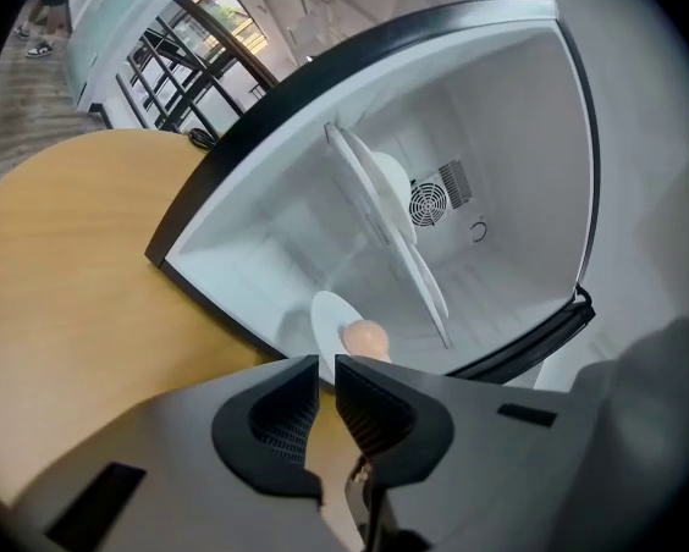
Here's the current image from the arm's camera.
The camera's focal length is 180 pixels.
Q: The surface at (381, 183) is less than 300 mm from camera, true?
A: Yes.
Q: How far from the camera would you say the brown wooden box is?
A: There isn't a brown wooden box in this view.
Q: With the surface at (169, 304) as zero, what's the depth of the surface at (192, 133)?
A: Approximately 108 mm.
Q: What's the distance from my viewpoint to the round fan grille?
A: Approximately 302 mm.
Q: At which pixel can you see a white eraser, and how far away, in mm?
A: I don't see a white eraser.
